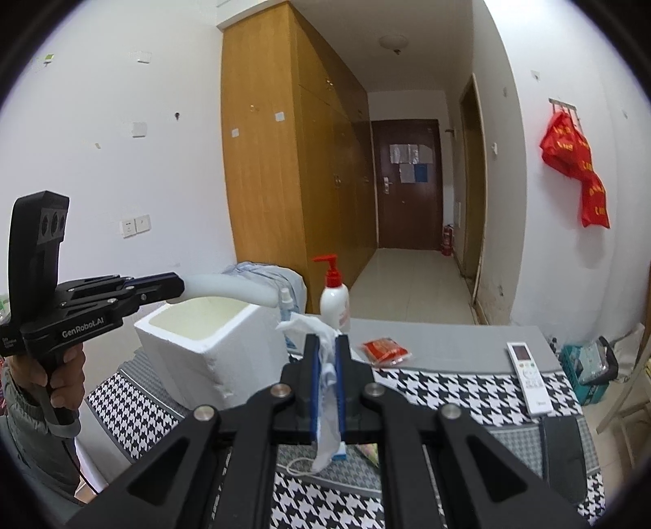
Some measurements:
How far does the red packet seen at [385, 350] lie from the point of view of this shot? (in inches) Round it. Around 17 in
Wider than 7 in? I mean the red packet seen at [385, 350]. No
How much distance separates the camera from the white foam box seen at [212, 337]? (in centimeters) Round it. Around 26 cm
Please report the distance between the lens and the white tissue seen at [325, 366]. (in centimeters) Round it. Around 11 cm
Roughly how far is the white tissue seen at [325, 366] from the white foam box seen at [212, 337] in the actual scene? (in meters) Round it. Around 0.21 m
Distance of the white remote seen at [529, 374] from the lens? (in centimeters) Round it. Around 30 cm
